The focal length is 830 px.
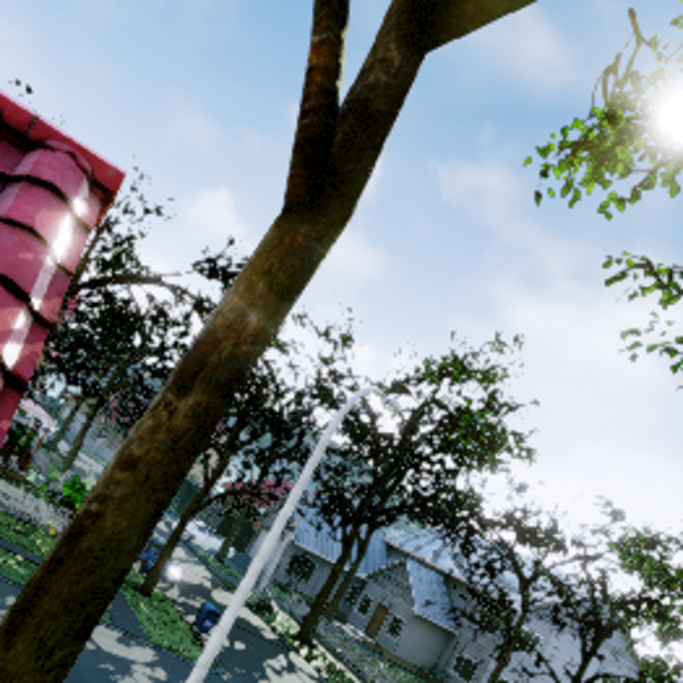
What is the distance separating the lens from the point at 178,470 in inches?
409

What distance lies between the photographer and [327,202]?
1131 cm

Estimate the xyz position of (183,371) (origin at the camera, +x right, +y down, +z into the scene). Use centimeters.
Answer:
(-208, 40, 1055)

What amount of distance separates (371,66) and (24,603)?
27.5 ft

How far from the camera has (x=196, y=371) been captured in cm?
1055

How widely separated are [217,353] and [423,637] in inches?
1677

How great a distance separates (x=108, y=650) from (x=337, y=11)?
53.5ft

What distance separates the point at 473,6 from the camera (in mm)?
11665

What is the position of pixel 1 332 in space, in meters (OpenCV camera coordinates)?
(-1.42, -0.04, 3.29)

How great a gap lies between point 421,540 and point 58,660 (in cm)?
5150

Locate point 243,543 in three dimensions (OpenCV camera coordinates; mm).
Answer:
(-7563, 15224, 60900)

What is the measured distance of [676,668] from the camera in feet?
88.8

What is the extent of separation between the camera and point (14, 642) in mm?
9337

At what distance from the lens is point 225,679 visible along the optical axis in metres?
24.2

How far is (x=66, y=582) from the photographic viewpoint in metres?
9.57

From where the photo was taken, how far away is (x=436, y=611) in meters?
49.5
